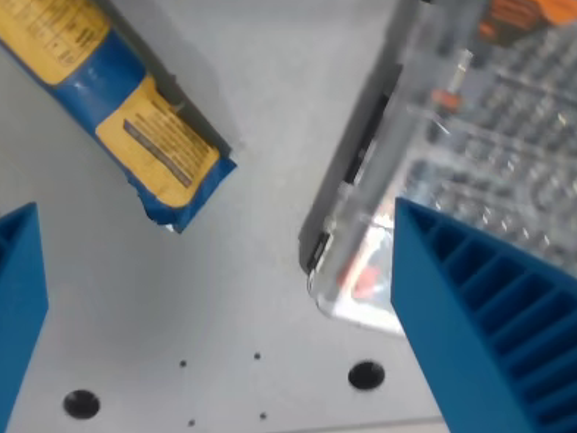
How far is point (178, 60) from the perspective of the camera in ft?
1.184

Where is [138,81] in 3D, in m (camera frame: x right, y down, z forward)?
(-0.057, -0.052, 0.337)

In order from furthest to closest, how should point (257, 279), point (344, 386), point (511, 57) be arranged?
point (344, 386)
point (257, 279)
point (511, 57)

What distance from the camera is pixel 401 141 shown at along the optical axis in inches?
14.43

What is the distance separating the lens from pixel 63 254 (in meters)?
0.393

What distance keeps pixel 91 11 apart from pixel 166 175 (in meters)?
0.070

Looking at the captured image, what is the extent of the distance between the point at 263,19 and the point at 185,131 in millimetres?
55

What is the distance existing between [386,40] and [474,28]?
3.6 centimetres

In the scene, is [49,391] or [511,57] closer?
[511,57]

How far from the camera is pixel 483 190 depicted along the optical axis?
14.85 inches

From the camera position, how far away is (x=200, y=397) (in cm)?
43.4

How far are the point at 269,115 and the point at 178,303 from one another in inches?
3.94

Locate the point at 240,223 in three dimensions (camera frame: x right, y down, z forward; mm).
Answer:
(-22, 3, 395)

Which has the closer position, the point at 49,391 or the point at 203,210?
the point at 203,210

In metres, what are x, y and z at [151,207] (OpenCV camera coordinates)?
(-0.056, -0.004, 0.360)

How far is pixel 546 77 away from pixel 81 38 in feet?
0.594

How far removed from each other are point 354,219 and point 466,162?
51 millimetres

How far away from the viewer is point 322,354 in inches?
16.93

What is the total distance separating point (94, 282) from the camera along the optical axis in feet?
1.316

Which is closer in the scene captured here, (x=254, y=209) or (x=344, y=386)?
(x=254, y=209)

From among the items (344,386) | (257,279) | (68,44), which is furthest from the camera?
(344,386)

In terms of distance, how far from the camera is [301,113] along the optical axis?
1.233ft

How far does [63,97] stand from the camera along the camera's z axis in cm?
33.8
